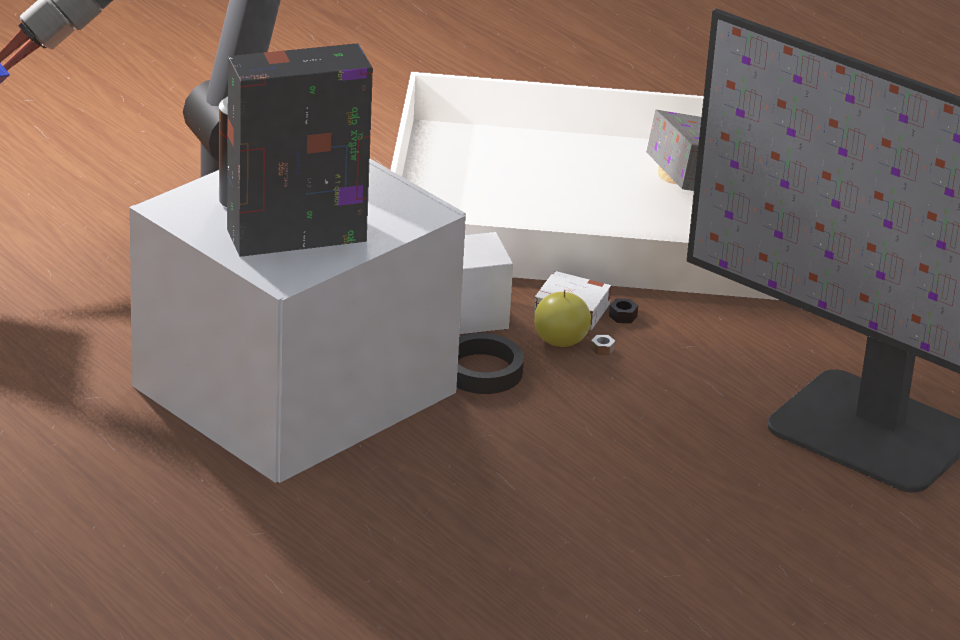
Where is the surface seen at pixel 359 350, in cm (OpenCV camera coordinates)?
(-14.1, 3.6, 347.7)

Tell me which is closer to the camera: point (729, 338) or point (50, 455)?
point (50, 455)

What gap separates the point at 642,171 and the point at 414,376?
686 mm

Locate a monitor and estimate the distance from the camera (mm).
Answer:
(838, 232), 3519 mm

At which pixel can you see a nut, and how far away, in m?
[602,344], 3.733 m

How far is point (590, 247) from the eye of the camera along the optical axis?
3.848 m

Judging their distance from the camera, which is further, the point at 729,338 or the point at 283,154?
the point at 729,338

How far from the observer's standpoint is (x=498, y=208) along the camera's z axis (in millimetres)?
4021

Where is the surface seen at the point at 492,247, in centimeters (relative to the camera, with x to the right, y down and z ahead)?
(1.6, -9.2, 375.3)

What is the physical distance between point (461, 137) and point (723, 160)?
685mm

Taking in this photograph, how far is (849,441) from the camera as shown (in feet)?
11.770

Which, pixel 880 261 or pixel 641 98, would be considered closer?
pixel 880 261

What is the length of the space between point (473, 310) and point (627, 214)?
0.372m

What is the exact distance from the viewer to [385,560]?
3.361 metres

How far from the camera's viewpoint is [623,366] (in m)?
3.718

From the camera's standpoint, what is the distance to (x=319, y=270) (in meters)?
3.394

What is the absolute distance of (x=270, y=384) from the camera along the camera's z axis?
11.183ft

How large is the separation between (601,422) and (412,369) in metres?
0.242

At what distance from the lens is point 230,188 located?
3409 millimetres
